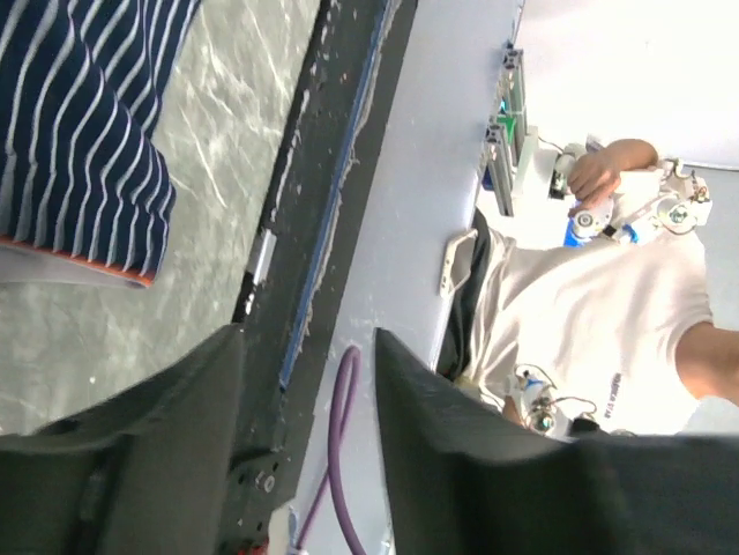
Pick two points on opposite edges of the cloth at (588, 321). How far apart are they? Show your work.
Actual span ~ 36.7 cm
Endpoints: (573, 418), (602, 238)
Apparent span = sqrt((602 - 573)**2 + (418 - 238)**2) = 182 px
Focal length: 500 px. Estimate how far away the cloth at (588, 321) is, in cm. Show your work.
Depth = focal length * actual span / apparent span = 500 * 36.7 / 182 = 100.8 cm
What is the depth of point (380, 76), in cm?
35.6
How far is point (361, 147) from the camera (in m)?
0.351
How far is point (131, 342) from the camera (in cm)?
20.6
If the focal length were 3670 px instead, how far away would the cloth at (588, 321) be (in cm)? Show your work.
Depth = focal length * actual span / apparent span = 3670 * 36.7 / 182 = 740.0 cm
